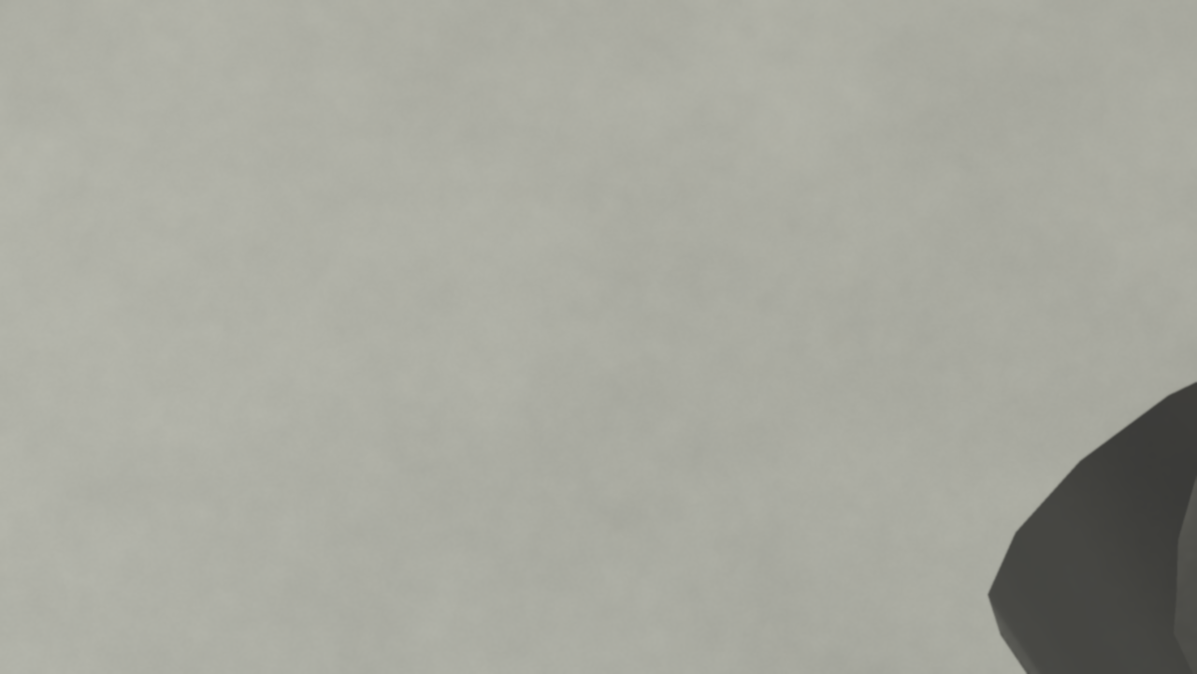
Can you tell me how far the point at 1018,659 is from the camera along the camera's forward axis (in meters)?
0.849

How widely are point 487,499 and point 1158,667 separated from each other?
0.265 metres

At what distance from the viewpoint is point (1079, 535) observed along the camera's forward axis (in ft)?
2.668

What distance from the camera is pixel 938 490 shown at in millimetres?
1036

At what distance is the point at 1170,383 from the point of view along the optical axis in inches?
41.33

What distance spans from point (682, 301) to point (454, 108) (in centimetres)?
7.6

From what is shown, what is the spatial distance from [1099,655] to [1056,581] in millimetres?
16

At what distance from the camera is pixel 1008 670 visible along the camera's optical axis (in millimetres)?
1011

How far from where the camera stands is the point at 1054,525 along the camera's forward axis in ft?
2.680

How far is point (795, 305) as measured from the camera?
106.2cm

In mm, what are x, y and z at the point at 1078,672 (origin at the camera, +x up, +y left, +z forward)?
(-59, -85, 817)

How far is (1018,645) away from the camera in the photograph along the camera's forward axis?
83.7 cm

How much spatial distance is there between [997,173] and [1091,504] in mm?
278

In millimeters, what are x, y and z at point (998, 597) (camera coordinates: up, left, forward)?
(-47, -72, 835)

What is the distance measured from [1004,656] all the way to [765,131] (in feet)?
0.488

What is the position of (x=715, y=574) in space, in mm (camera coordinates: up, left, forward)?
(-52, -26, 1025)

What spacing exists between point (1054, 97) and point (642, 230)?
0.104 metres

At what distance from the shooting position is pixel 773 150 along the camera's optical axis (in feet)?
3.561
